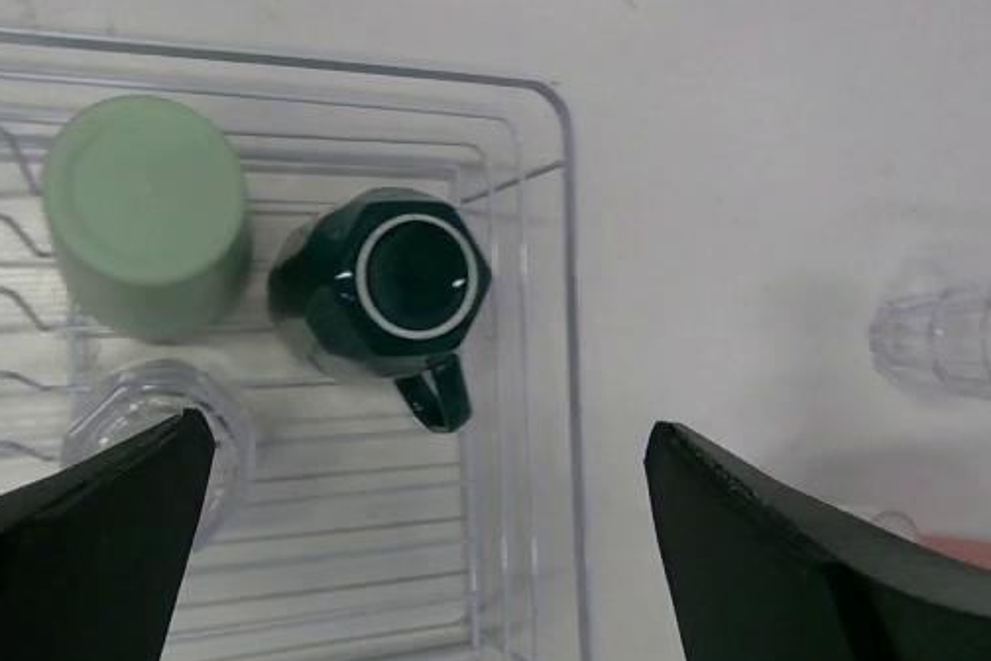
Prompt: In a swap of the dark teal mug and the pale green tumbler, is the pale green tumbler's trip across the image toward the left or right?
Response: right

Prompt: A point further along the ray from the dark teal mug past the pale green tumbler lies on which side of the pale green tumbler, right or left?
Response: left

